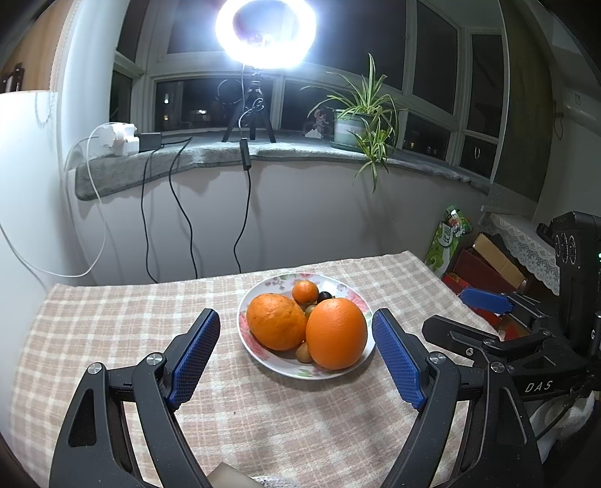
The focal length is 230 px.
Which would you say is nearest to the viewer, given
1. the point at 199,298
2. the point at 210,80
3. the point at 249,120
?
the point at 199,298

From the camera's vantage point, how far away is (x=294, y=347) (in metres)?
0.246

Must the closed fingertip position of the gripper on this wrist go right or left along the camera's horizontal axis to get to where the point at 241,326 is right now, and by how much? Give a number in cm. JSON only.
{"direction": "left", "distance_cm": 6.5}

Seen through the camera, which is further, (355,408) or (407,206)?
(407,206)

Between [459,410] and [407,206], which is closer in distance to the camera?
[459,410]

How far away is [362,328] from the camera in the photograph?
217 mm

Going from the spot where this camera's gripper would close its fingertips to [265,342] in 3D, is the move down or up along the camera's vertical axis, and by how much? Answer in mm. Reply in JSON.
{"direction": "down", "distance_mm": 66}

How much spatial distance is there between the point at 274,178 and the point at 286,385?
16.71 inches

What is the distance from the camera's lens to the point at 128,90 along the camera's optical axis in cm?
67.1

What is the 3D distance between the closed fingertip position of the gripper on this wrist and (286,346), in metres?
0.129

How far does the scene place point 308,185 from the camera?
0.546 metres

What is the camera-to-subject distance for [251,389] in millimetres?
220

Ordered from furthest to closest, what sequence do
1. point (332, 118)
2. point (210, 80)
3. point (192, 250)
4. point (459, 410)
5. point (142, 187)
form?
point (332, 118), point (210, 80), point (192, 250), point (142, 187), point (459, 410)

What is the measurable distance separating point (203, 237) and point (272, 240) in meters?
0.175

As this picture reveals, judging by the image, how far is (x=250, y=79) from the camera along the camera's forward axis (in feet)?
1.569

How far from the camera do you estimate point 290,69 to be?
37.54 inches

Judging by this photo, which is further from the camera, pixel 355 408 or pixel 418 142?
pixel 418 142

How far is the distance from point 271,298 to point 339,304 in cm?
7.4

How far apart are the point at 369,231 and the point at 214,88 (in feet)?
3.428

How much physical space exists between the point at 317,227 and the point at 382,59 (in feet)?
4.532

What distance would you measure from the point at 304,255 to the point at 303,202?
158 millimetres

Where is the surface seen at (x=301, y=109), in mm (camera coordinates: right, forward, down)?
(29, 1100, -768)

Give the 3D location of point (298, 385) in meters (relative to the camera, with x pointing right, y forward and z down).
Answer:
(0.003, 0.231, 0.155)

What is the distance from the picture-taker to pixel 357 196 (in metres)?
0.609

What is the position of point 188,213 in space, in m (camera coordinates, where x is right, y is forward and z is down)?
(-0.247, 0.482, -0.082)

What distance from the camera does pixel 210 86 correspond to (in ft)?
3.004

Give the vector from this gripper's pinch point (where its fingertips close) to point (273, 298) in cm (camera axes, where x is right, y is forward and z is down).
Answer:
(-2.5, 12.0, 1.9)
